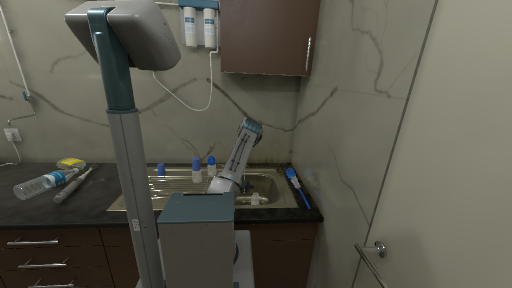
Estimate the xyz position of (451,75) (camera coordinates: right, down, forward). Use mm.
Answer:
(403, -141, 405)

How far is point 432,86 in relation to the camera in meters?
0.45

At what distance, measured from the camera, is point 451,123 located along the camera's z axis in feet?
1.33

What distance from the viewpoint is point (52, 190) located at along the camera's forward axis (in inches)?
42.04

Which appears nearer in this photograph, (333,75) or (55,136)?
(333,75)

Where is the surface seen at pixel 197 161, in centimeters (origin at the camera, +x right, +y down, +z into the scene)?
(-35.2, 10.5, 118.4)

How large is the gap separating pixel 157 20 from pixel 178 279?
476mm

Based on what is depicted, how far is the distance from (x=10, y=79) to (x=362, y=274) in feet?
6.87

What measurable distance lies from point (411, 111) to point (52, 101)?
185.3cm

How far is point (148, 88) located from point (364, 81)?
1233 mm

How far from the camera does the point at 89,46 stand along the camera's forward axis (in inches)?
14.17

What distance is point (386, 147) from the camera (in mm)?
568

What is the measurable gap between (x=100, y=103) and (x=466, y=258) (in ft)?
5.72

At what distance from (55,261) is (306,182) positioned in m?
1.35

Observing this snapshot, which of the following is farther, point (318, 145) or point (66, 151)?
point (66, 151)

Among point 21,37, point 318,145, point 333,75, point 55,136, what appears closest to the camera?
point 333,75

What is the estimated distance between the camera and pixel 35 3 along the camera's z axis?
3.539 feet

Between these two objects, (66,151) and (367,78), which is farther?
(66,151)

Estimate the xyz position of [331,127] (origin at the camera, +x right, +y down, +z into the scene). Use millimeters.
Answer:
(345, -75, 898)

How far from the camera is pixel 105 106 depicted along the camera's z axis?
1286 millimetres

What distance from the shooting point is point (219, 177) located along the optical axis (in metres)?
0.68

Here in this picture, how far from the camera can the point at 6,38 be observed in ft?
3.67

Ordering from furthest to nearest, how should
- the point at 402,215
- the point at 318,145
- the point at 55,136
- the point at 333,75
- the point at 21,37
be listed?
1. the point at 55,136
2. the point at 21,37
3. the point at 318,145
4. the point at 333,75
5. the point at 402,215
